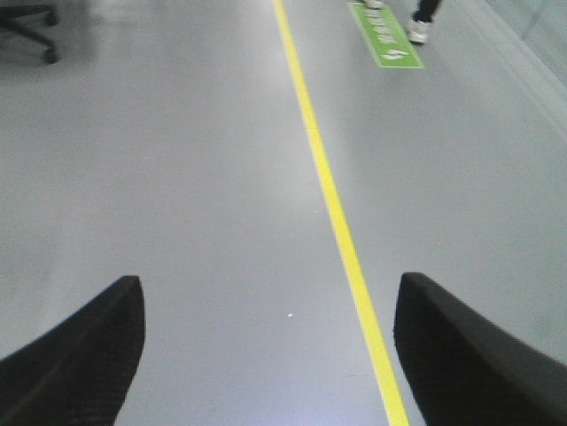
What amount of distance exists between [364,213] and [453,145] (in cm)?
63.7

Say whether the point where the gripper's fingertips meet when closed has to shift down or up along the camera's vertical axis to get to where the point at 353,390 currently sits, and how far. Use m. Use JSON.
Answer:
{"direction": "down", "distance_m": 0.503}

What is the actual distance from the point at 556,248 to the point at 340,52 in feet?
4.593

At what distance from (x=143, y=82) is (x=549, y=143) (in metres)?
1.904

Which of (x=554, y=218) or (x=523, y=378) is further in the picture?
(x=554, y=218)

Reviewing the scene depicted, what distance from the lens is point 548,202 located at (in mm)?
1783

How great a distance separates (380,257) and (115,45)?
1636mm

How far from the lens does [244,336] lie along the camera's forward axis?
1.255 m

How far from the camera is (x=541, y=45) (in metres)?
2.630

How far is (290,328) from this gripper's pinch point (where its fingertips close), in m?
1.225

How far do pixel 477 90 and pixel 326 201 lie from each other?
4.020ft

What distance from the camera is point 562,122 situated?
2.195 metres

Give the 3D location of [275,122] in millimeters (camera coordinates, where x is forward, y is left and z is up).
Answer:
(1915, -9, 314)

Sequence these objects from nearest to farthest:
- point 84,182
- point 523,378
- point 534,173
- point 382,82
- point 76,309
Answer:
point 523,378 < point 76,309 < point 84,182 < point 534,173 < point 382,82

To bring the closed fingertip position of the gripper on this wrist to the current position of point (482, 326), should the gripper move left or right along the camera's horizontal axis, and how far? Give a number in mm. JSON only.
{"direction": "right", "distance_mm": 42}

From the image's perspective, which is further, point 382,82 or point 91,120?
point 382,82

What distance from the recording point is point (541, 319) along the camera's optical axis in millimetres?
1412

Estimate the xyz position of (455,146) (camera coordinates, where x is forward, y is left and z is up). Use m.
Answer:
(1.950, -0.812, 0.207)

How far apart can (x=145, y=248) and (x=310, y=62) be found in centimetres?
136.0

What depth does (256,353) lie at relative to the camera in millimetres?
1227

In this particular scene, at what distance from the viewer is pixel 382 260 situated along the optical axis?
148.7 centimetres

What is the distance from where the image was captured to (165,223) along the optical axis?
1.487m

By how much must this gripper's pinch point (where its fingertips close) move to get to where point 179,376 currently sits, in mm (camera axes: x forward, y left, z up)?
(1042, 247, -454)

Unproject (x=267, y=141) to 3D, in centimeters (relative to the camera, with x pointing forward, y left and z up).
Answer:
(182.6, 2.4, 21.8)

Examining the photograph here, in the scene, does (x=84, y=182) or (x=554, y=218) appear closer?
(x=84, y=182)

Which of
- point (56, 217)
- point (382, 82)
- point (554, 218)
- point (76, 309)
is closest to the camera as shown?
point (76, 309)

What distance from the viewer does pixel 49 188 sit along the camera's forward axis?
1.530m
